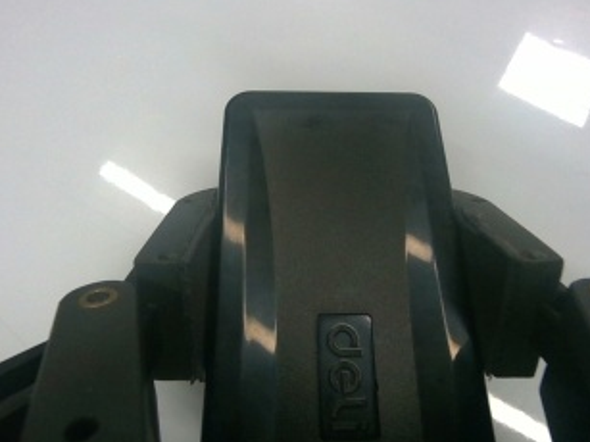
Relative to the camera, point <510, 81> sits at a depth of 168 mm.
The distance from the camera to point <202, 87> is 167 mm.
Of point <135, 122> and point <137, 316>, the camera is closer to point <137, 316>.
Looking through the camera, point <400, 350> is about 74 mm away.
Measured from the camera, point <329, 139> is 94 mm away.
